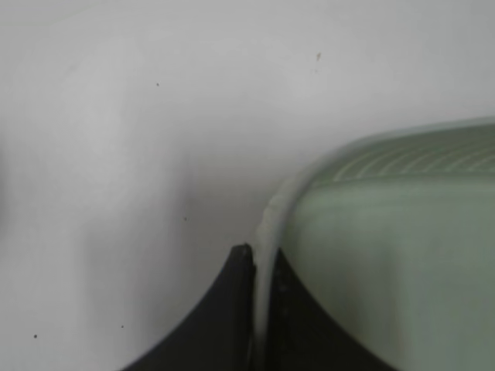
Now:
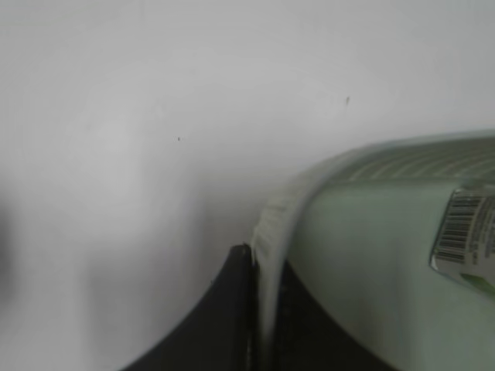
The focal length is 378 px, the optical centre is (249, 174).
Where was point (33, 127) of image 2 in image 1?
[21, 70]
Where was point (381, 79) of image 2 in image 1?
[352, 41]
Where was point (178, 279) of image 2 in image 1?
[158, 217]
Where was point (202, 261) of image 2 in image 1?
[180, 202]
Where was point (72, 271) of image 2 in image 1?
[58, 207]
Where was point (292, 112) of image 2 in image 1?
[268, 68]
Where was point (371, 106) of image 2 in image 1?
[341, 66]
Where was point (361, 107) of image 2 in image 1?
[332, 67]
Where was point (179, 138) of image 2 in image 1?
[161, 87]
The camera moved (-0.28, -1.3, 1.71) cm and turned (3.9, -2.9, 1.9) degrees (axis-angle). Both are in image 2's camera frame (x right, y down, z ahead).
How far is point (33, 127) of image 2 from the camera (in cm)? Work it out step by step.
Match in image 1: (21, 70)
Lens distortion: small
Corrected for the turn = (21, 70) rotated by (-3.9, 2.9, -1.9) degrees = (47, 107)
Disparity in y = 107 - 127 = -20 px
Pixels from centre = 107 - 174 = -67 px
Depth = (focal length * move down - pixels from centre * move ahead) / disparity = (378 * (-1.3) - (-67) * 1.71) / (-20) = (-491.4 - (-114.57)) / (-20) = -376.83 / (-20) = 18.8 cm
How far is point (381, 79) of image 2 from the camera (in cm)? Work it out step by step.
Match in image 1: (352, 41)
Lens distortion: small
Corrected for the turn = (352, 41) rotated by (-3.9, 2.9, -1.9) degrees = (366, 64)
Disparity in x = 366 - 381 = -15 px
Pixels from centre = 366 - 249 = 117 px
Depth = (focal length * move right - pixels from centre * move ahead) / disparity = (378 * (-0.28) - 117 * 1.71) / (-15) = (-105.84 - 200.07) / (-15) = -305.91 / (-15) = 20.4 cm
